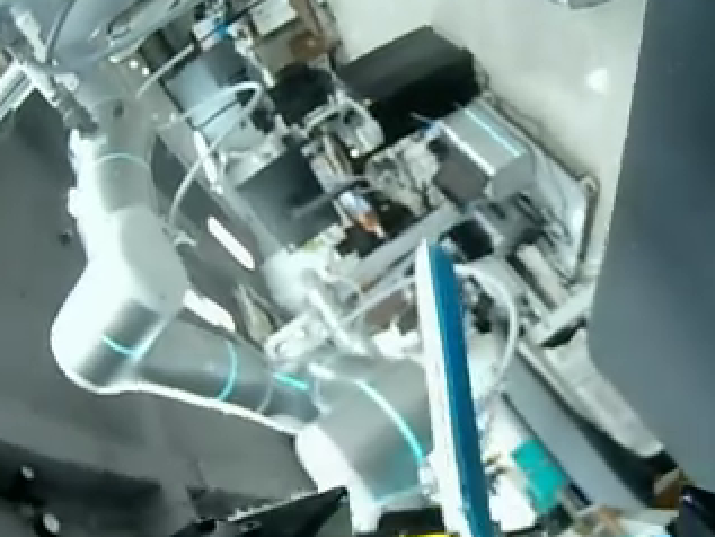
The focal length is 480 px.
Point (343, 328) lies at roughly 192 centimetres from the camera.
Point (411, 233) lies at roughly 223 centimetres from the camera.
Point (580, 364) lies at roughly 123 centimetres from the camera.
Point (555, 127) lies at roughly 171 centimetres from the camera.
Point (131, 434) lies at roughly 292 centimetres from the camera.
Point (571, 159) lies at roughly 174 centimetres from the camera.
